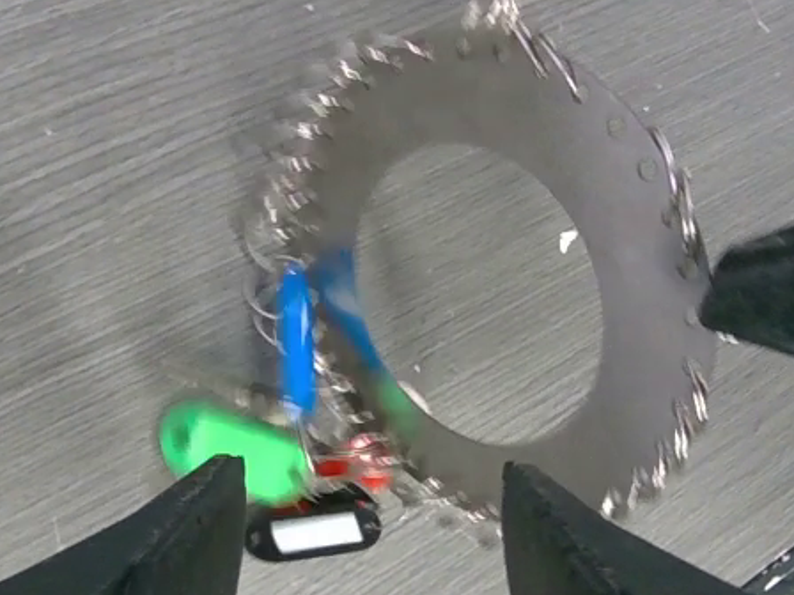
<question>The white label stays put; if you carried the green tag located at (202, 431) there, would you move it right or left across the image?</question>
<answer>right</answer>
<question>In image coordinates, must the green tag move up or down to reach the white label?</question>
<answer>down</answer>
